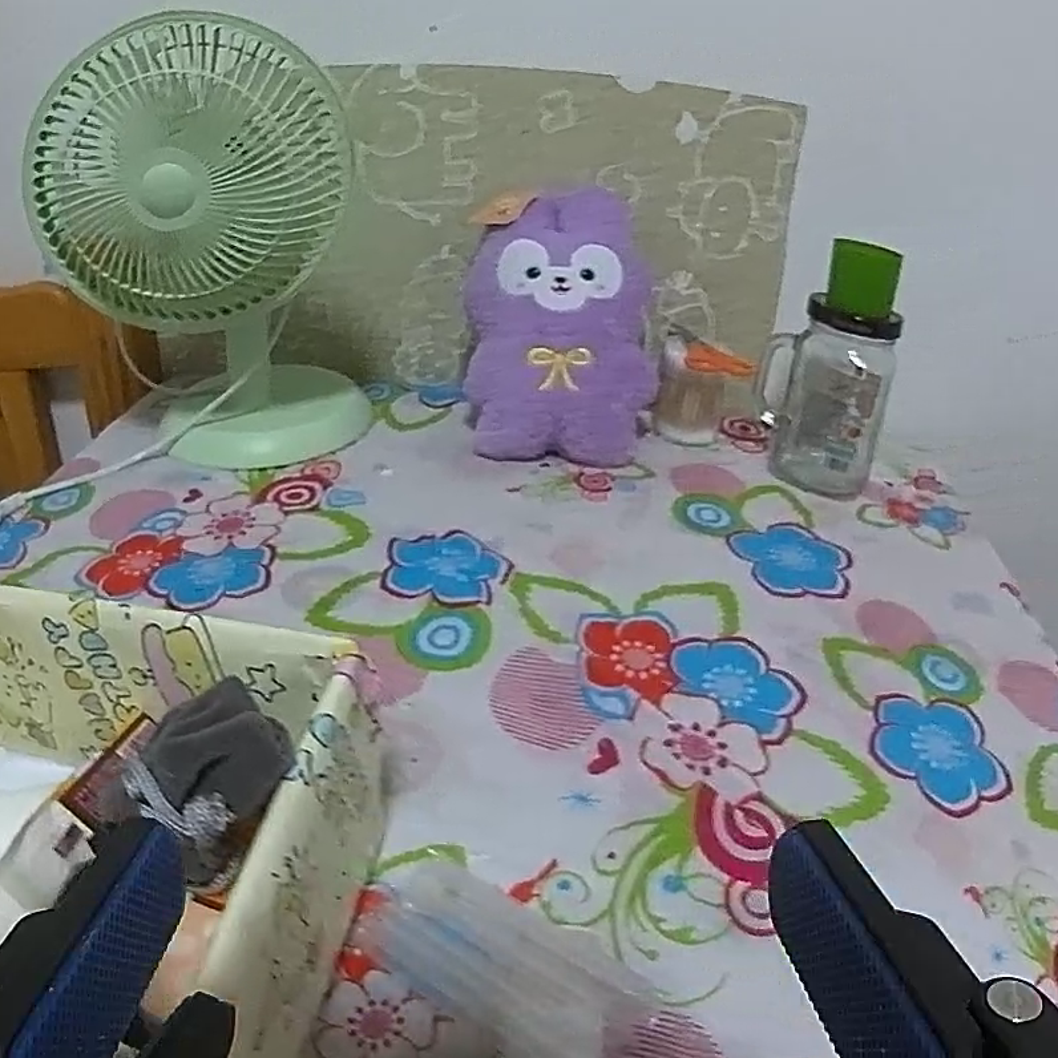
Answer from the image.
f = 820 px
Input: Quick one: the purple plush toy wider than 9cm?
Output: Yes
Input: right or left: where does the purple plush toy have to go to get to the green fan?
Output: left
